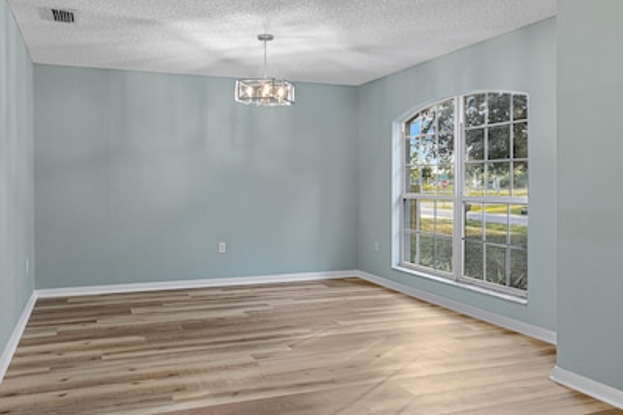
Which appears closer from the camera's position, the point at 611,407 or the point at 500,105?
the point at 611,407

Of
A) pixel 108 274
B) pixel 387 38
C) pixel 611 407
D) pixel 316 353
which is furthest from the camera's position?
pixel 108 274

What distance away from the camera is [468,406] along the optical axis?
2.76m

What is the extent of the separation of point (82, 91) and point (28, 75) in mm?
687

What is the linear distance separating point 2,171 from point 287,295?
3190 mm

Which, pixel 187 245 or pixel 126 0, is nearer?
pixel 126 0

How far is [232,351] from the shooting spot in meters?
3.49

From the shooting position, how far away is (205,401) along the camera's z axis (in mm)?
2664

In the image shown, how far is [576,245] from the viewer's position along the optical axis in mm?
3030

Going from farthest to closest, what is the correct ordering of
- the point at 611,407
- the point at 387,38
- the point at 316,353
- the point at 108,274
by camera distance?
the point at 108,274 → the point at 387,38 → the point at 316,353 → the point at 611,407

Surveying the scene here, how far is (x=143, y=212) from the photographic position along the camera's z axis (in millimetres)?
5331

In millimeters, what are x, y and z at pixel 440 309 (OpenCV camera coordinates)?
(1251, 995, 4912)

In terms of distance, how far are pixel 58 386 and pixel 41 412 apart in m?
0.34

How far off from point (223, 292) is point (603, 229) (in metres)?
3.71

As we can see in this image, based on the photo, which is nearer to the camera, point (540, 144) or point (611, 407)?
point (611, 407)

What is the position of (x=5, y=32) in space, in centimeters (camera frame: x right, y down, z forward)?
(-206, -118, 300)

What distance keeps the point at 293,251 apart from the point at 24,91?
3.51m

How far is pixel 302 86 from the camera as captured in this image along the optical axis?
6.09 metres

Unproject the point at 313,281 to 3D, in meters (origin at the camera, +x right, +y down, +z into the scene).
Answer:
(0.01, 0.92, 6.09)

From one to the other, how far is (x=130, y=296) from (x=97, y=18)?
2.88 meters

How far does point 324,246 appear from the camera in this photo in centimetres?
629

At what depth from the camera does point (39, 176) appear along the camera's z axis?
16.0 feet

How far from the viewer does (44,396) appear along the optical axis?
263 centimetres
